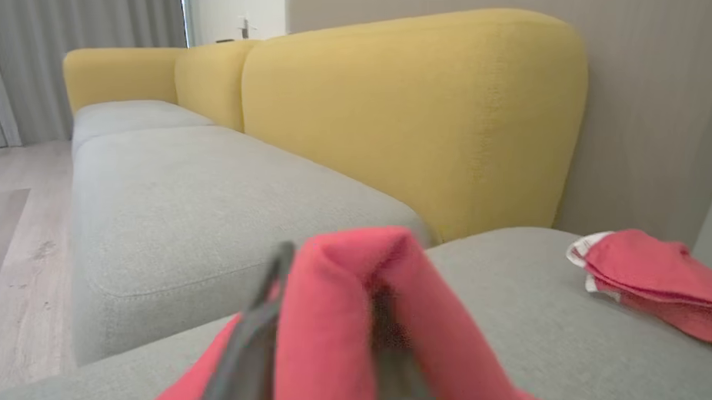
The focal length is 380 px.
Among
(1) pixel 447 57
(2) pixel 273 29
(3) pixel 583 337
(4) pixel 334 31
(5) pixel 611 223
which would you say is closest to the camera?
(3) pixel 583 337

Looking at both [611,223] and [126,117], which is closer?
[611,223]

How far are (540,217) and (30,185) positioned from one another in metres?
2.201

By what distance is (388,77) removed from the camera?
2.533ft

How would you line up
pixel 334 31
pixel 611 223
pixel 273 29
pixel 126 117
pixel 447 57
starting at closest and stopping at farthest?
1. pixel 447 57
2. pixel 611 223
3. pixel 334 31
4. pixel 126 117
5. pixel 273 29

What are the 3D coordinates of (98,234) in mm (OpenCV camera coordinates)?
(-381, 50, 513)

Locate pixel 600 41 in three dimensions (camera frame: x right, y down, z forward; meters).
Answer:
(0.455, -0.297, 0.757)

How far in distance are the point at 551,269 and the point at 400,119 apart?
0.424m

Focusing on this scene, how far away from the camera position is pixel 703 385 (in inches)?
10.56

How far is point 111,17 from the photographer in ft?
8.993

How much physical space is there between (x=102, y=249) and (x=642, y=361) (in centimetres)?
58.8

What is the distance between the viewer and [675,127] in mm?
687

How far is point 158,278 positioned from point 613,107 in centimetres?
83.3

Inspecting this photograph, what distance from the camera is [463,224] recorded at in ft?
2.270

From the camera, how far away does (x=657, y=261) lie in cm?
35.5

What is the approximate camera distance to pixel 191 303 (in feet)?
1.388

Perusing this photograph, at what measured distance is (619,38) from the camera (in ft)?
2.403

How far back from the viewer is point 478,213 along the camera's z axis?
68.5 cm

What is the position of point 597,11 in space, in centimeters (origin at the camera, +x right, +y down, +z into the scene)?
(44.6, -35.1, 75.2)

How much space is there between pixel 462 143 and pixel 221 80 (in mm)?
1235

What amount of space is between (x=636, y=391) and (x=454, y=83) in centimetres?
51.1

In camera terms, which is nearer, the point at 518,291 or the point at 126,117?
the point at 518,291

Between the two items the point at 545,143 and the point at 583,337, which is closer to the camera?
the point at 583,337
